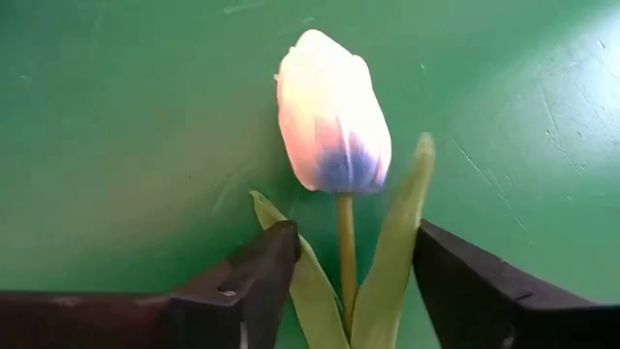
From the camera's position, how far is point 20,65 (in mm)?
88

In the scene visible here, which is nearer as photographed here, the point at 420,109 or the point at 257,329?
the point at 257,329

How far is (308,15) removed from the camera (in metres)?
0.104

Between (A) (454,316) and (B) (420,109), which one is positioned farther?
(B) (420,109)

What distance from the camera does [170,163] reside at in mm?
91

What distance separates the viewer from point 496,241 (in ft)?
0.354

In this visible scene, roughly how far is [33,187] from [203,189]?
4.5cm

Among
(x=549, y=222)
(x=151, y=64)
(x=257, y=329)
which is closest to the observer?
(x=257, y=329)

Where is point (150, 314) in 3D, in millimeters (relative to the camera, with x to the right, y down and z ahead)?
(-19, 16, 36)

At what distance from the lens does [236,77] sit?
3.78 inches

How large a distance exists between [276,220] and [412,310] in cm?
5.5

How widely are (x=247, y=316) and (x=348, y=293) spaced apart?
3.5 centimetres

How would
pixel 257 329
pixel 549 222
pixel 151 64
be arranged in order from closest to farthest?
pixel 257 329
pixel 151 64
pixel 549 222

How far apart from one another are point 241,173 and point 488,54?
0.321 ft

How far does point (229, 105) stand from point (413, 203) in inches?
2.50

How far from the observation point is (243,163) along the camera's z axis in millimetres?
95

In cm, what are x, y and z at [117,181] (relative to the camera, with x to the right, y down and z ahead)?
(-5.6, 0.1, 8.9)

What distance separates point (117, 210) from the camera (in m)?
0.088

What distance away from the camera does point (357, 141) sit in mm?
73

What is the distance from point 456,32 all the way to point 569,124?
0.056 m

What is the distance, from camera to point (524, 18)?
118 mm

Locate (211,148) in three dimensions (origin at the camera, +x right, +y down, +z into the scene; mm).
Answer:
(-30, -9, 94)

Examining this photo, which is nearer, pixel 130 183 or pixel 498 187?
pixel 130 183
